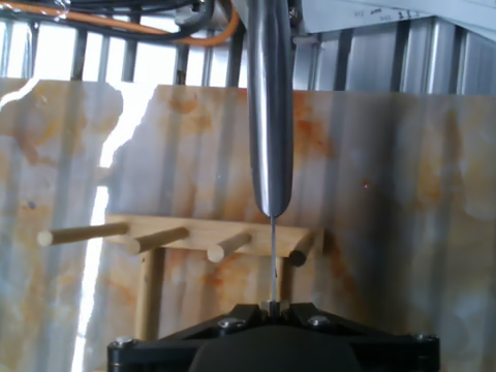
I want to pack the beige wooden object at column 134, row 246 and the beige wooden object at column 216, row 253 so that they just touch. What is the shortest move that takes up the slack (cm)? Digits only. 3.6
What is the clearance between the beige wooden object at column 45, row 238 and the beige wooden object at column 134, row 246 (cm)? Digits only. 3.2
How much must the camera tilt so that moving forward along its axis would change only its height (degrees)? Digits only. 10
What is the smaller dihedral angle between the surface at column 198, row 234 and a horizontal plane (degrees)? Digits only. 11
